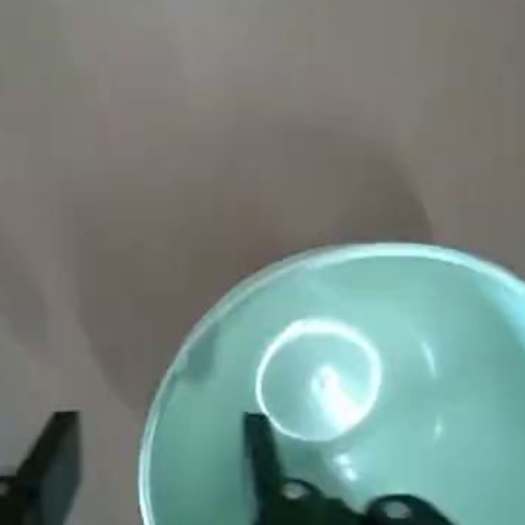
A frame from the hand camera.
In the photo, the small green bowl at <421, 379> is found to the right of the gripper.
The axial distance from the jaws to the small green bowl at <421, 379> is 1 inch.
